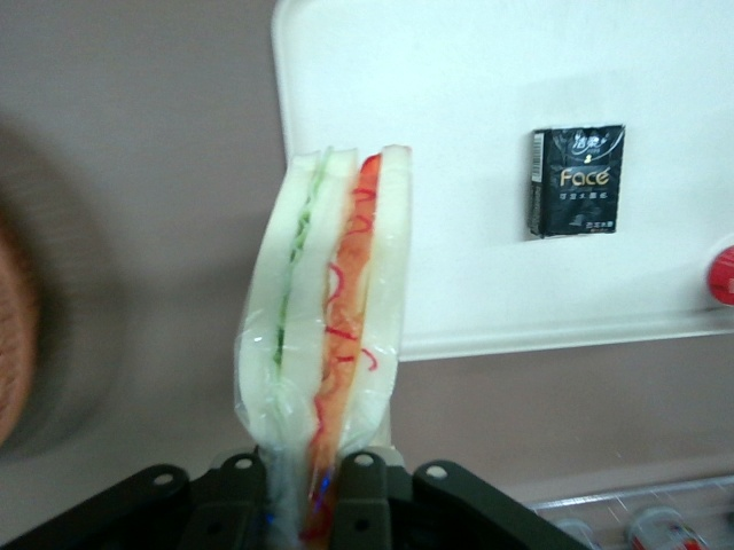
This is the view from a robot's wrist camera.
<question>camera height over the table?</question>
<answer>32.7 centimetres.</answer>
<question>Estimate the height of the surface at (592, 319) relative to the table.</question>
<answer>0.0 centimetres.</answer>
